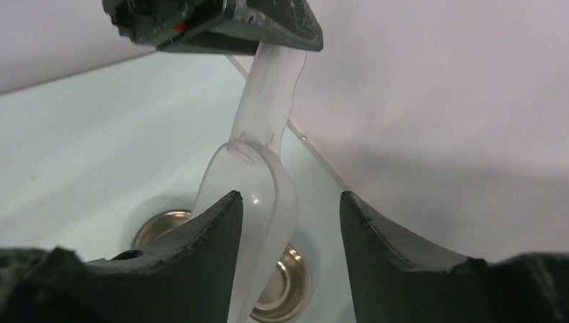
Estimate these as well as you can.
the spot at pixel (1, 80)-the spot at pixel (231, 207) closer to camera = spot at pixel (231, 207)
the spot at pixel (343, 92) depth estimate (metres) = 0.614
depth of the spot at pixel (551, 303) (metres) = 0.031
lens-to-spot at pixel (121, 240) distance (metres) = 0.500
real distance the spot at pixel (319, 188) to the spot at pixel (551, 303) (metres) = 0.660
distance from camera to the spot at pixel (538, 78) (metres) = 0.393
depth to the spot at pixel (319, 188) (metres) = 0.687
